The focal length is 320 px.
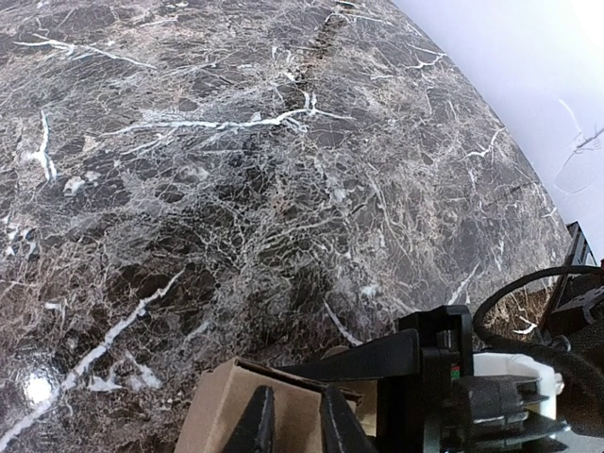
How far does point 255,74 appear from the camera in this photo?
0.938ft

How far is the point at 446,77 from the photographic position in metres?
0.45

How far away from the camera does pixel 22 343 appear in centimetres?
13.6

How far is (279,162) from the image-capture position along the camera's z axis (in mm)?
252

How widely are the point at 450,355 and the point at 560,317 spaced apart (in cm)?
12.8

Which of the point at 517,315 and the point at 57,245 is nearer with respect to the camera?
the point at 57,245

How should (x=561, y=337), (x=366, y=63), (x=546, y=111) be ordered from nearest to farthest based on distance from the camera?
(x=561, y=337), (x=366, y=63), (x=546, y=111)

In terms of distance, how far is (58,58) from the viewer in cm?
21.5

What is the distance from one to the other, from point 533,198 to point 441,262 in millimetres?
286

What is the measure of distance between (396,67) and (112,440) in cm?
49.2

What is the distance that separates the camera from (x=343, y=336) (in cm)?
21.3

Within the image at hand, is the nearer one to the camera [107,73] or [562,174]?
[107,73]

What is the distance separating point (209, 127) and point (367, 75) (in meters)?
0.22

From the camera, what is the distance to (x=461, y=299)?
26.7 cm

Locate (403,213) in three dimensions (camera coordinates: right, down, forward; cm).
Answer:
(9.8, -1.3, 28.0)

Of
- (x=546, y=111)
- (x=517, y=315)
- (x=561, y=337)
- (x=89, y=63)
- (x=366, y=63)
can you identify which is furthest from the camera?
(x=546, y=111)

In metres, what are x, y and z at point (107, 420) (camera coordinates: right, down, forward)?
(-0.106, 0.109, 0.140)

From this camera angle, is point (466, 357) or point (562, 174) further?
point (562, 174)

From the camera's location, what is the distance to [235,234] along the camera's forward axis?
0.21 m

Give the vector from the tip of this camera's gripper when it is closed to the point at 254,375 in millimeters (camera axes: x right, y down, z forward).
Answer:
(-15, -6, 6)

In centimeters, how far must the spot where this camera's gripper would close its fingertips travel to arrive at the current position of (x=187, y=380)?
10.4

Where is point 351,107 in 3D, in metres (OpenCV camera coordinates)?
(0.059, -0.125, 0.315)

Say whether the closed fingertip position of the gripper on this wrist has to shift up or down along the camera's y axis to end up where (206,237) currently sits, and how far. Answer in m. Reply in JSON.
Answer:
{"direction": "up", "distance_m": 0.048}

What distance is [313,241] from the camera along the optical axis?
235 mm

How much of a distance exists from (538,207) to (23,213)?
61.2 centimetres

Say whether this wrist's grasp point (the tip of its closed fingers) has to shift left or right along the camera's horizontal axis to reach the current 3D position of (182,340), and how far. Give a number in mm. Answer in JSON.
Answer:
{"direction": "left", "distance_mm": 68}

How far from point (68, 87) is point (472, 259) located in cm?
40.8
